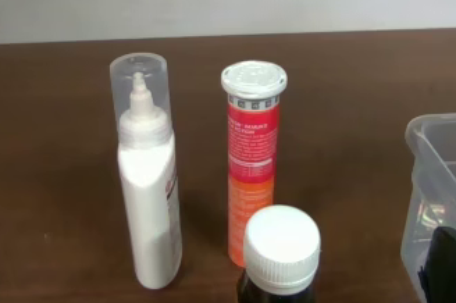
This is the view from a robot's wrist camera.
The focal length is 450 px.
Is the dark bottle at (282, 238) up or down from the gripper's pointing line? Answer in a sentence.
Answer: In the tool frame, the vertical direction toward the dark bottle at (282, 238) is down.
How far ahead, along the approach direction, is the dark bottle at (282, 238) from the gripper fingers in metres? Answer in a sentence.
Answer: Along where the gripper points, the separation between its tips and the dark bottle at (282, 238) is 0.062 m.
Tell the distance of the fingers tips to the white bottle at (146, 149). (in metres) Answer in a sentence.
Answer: The straight-line distance between the gripper tips and the white bottle at (146, 149) is 0.152 m.
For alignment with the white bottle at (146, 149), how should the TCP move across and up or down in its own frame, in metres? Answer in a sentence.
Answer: To line the gripper up with the white bottle at (146, 149) in its own frame, it should move 0.034 m to the left and 0.062 m down.
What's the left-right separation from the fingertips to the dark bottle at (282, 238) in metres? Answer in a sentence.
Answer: The sideways correction needed to align the end effector with the dark bottle at (282, 238) is 0.029 m to the right.
